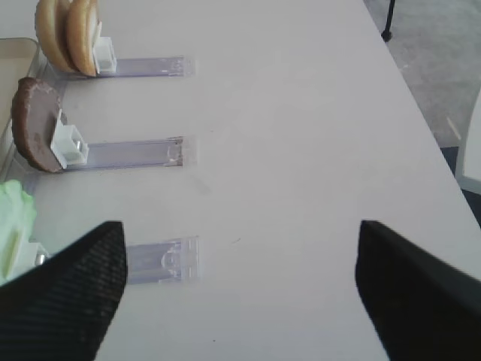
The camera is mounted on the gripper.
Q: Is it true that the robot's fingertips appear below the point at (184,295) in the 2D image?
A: No
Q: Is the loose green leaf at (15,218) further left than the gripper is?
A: Yes
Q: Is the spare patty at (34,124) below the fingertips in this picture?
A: No
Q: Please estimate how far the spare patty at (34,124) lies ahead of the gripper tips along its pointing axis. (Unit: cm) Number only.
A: 21.5
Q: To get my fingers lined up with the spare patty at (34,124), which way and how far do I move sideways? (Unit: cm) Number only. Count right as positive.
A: -18.2
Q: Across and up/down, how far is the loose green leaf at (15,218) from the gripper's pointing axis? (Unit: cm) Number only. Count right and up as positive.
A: -17.1, -7.0
